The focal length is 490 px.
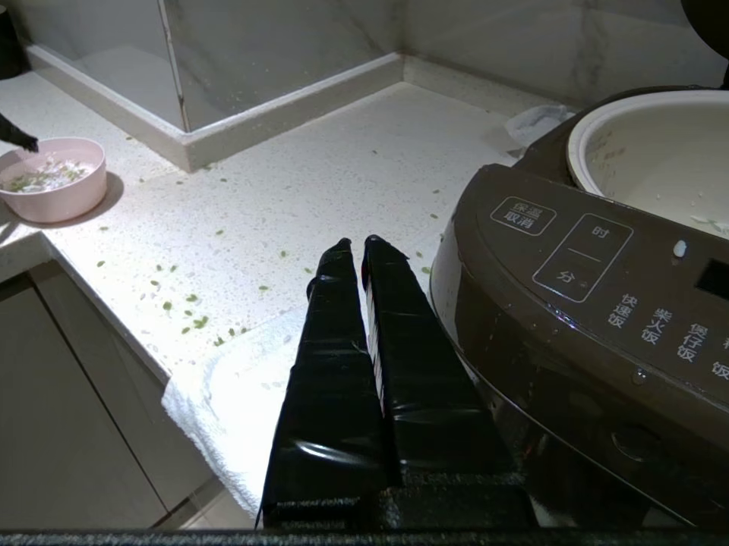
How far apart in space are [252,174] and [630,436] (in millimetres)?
508

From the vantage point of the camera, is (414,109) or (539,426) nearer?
(539,426)

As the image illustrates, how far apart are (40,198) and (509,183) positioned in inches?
18.25

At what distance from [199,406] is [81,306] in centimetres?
34.1

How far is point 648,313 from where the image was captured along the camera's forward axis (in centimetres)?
17.5

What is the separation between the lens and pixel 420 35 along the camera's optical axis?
30.58 inches

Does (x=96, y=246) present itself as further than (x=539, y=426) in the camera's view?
Yes

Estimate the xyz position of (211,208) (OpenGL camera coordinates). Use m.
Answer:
(-0.170, 0.072, -0.534)

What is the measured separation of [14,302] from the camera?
0.520 meters

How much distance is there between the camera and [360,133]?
673 millimetres

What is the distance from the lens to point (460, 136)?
67.7 cm

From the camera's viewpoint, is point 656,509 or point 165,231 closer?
point 656,509

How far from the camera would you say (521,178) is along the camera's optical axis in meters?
0.228

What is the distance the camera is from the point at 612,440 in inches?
6.63

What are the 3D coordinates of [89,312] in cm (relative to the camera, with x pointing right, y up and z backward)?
(-35.0, -5.1, -59.9)

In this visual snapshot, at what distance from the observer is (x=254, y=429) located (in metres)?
0.333

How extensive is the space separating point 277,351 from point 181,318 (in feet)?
0.317
